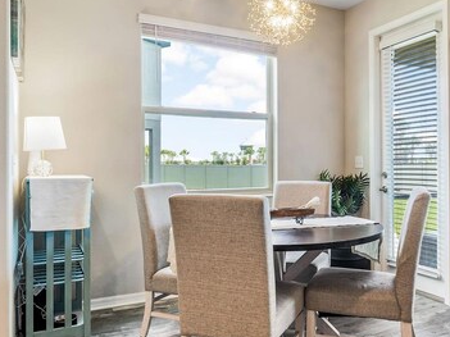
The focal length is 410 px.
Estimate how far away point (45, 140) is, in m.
2.645
